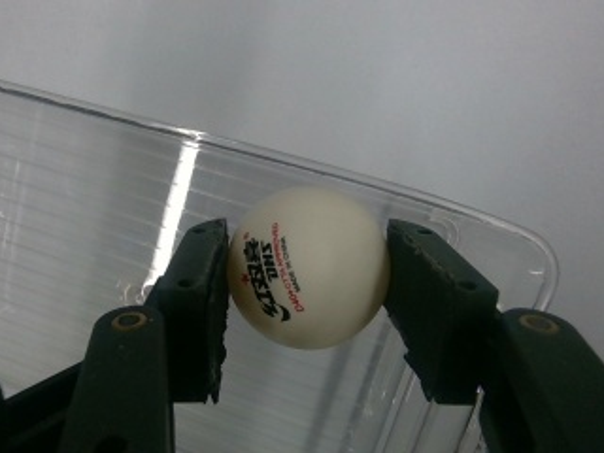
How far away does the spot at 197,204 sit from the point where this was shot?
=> 7.5 inches.
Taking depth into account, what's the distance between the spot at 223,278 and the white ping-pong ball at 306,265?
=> 0.8 inches.
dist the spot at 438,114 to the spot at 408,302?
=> 4.6 inches.
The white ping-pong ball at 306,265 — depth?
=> 3.1 inches.
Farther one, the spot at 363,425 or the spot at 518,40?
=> The spot at 363,425.
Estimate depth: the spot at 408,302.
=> 3.4 inches.
